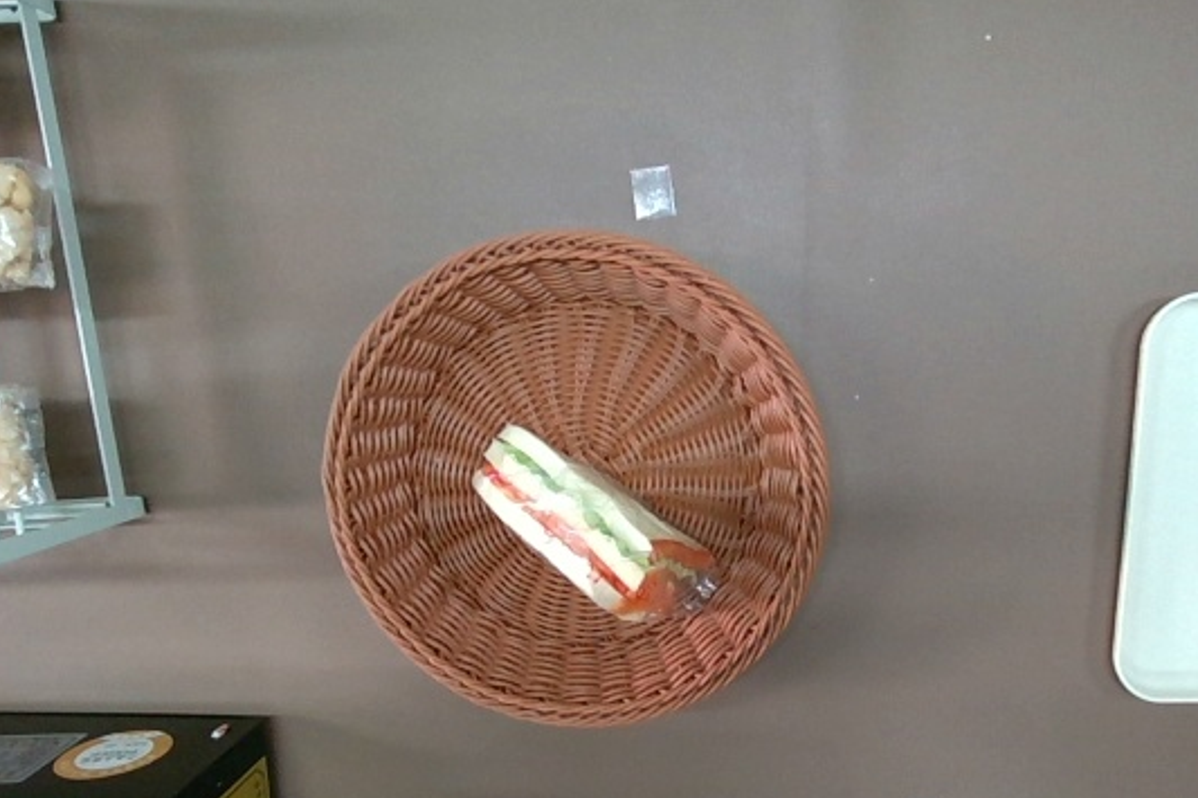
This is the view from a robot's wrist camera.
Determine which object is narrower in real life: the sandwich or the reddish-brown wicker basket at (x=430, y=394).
sandwich

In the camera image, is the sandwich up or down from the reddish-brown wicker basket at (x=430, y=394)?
down

